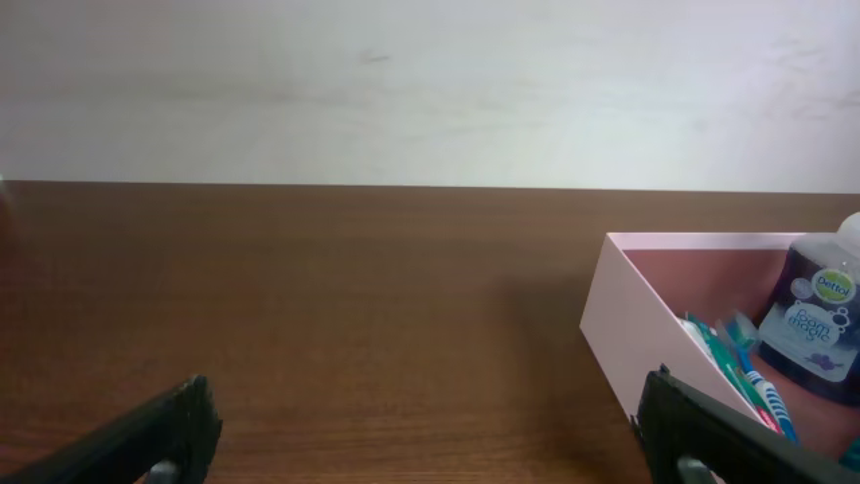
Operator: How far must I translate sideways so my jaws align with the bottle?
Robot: Right by 266 millimeters
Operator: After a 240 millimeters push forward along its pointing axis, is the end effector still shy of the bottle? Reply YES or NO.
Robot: NO
